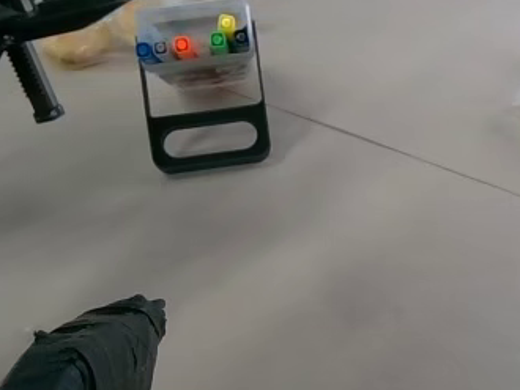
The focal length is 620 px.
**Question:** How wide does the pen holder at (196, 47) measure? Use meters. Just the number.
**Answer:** 0.082

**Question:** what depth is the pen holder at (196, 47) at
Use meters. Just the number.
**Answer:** 0.382

